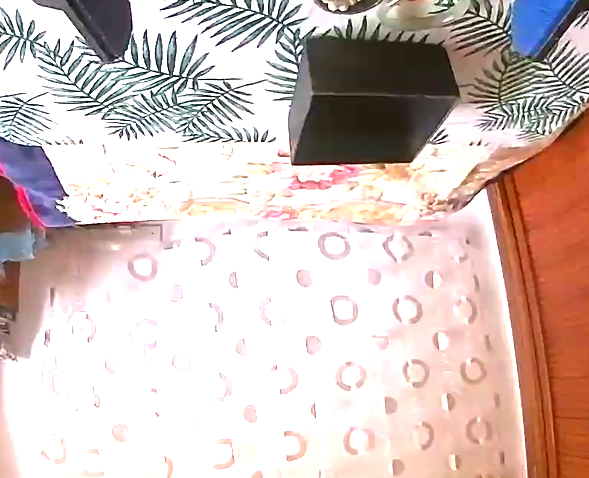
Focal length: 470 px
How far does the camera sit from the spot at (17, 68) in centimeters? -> about 34.4 cm
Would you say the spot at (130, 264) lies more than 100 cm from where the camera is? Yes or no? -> yes
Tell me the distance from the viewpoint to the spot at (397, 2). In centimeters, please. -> about 32.1 cm
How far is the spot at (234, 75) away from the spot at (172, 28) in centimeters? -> about 8.2 cm
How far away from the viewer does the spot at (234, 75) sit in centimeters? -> about 40.0 cm
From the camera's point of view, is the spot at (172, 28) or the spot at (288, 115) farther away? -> the spot at (288, 115)
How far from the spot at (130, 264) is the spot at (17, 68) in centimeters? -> about 194.3 cm
